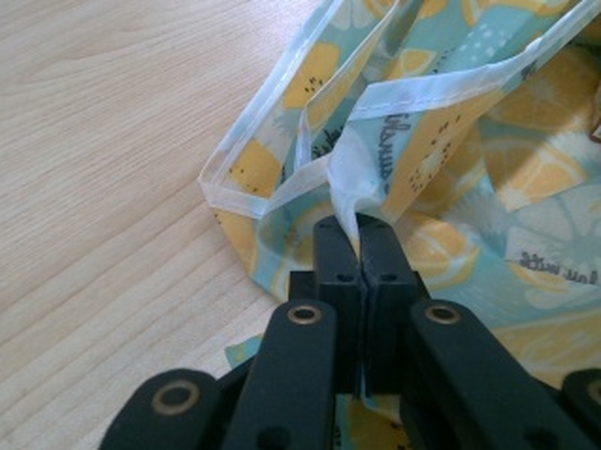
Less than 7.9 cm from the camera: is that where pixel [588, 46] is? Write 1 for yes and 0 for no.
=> 0
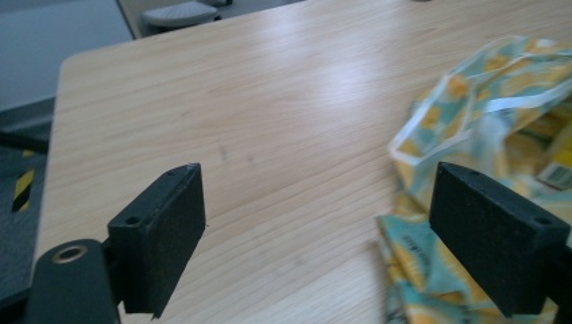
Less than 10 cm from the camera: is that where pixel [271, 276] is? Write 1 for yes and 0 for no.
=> 0
